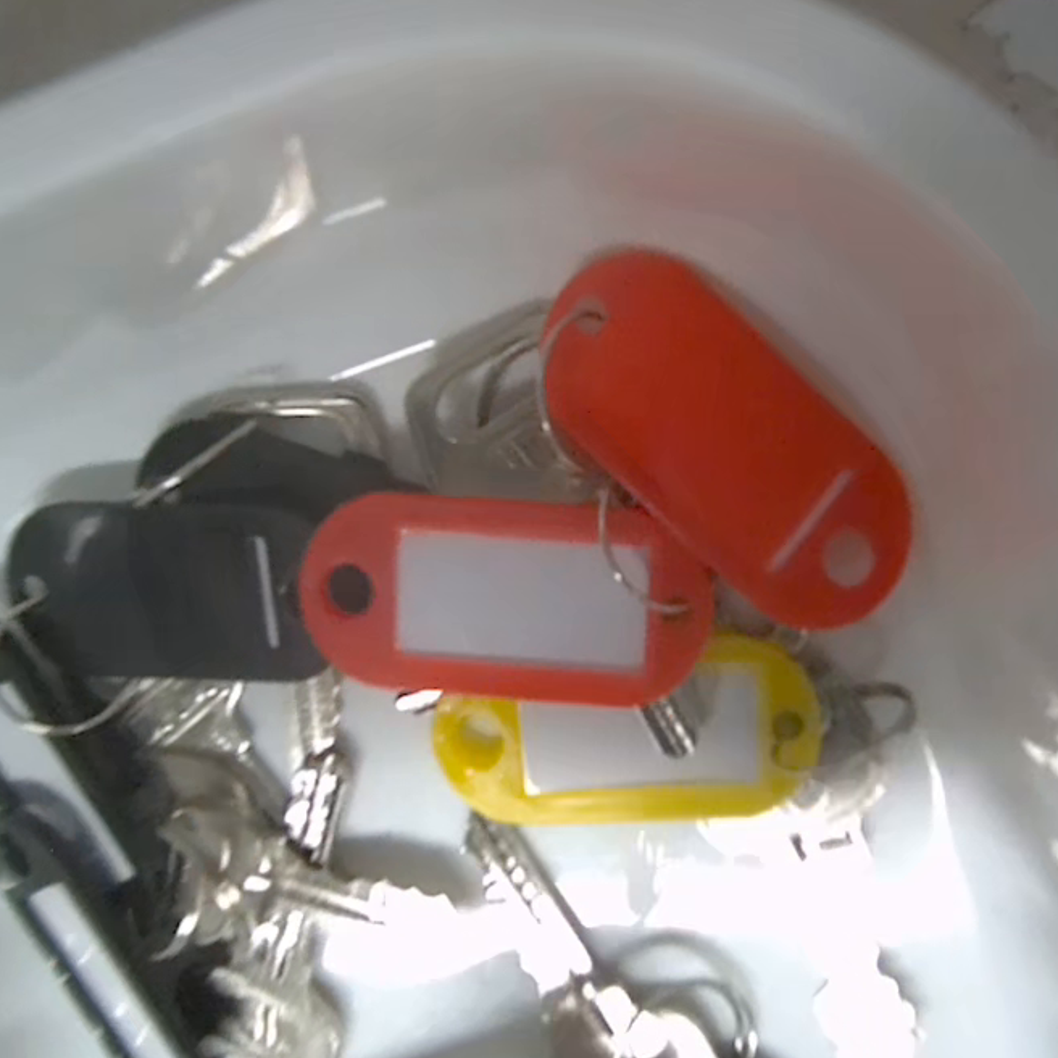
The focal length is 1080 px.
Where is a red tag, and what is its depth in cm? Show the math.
Pixel: (676, 392)
Edges: (565, 291), (883, 600)
Size in the image = sqrt((883 - 565)^2 + (600 - 291)^2) = 443 px
Physical size: about 4.8 cm
Distance = focal length * physical size / size in the image = 1080 * 4.8 / 443 = 11.7 cm
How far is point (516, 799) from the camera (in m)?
0.137
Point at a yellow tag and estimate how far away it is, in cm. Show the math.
Pixel: (537, 762)
Edges: (454, 789), (819, 706)
Size in the image = sqrt((819 - 454)^2 + (789 - 706)^2) = 374 px
Physical size: about 4.6 cm
Distance = focal length * physical size / size in the image = 1080 * 4.6 / 374 = 13.3 cm
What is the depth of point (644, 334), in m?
0.120
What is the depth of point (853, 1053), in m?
0.144
